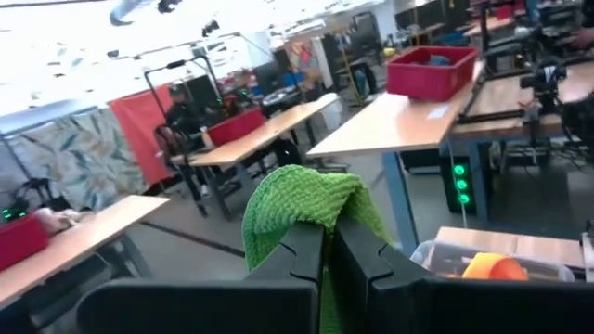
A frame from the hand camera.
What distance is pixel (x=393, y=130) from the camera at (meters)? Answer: 1.689 meters.
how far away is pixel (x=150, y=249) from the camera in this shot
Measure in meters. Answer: 3.566 meters.
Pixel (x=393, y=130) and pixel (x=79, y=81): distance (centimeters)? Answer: 481.6 centimeters.
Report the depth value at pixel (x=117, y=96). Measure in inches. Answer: 189.7 inches.
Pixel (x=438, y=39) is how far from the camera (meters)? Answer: 3.301 meters.
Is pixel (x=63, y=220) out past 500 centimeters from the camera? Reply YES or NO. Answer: NO.
